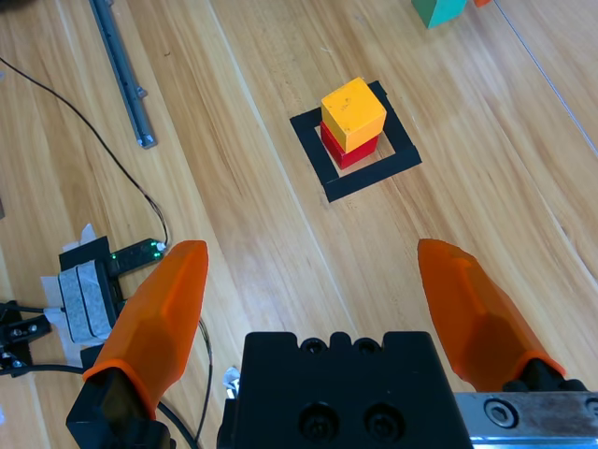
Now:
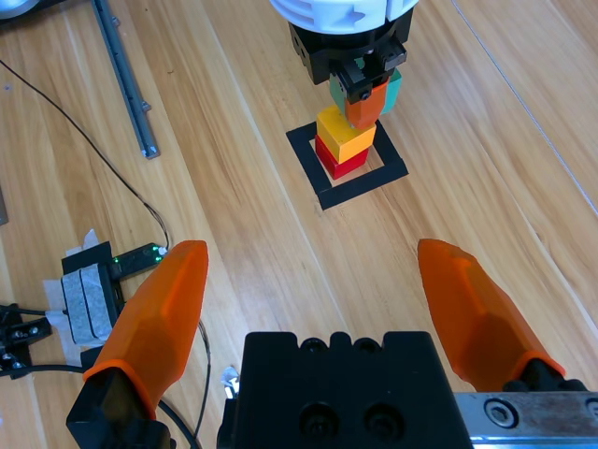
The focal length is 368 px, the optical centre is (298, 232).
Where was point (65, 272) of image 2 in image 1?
[63, 269]
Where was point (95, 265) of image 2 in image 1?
[92, 261]
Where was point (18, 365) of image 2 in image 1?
[18, 363]
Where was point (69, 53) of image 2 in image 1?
[61, 36]
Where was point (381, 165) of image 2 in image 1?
[392, 153]
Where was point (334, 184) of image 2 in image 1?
[341, 174]
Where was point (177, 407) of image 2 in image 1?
[177, 408]
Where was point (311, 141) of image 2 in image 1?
[317, 128]
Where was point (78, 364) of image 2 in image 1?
[78, 363]
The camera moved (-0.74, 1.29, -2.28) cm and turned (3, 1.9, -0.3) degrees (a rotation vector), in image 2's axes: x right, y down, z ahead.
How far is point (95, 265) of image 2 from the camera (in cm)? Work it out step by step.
In image 1: (92, 261)
Lens distortion: small
With the camera's turn undone = (92, 261) rotated by (-3, -1.9, 0.3) degrees = (74, 280)
Disparity in x = 74 - 95 = -21 px
Pixels from centre = 74 - 298 = -224 px
Depth = (focal length * move right - pixels from centre * move ahead) / disparity = (368 * (-0.74) - (-224) * (-2.28)) / (-21) = (-272.32 - 510.72) / (-21) = -783.04 / (-21) = 37.3 cm
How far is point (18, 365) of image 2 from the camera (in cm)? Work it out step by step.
In image 1: (18, 363)
Lens distortion: small
With the camera's turn undone = (18, 363) rotated by (-3, -1.9, 0.3) degrees = (-9, 387)
Disparity in x = -9 - 18 = -27 px
Pixels from centre = -9 - 298 = -307 px
Depth = (focal length * move right - pixels from centre * move ahead) / disparity = (368 * (-0.74) - (-307) * (-2.28)) / (-27) = (-272.32 - 699.96) / (-27) = -972.28 / (-27) = 36.0 cm
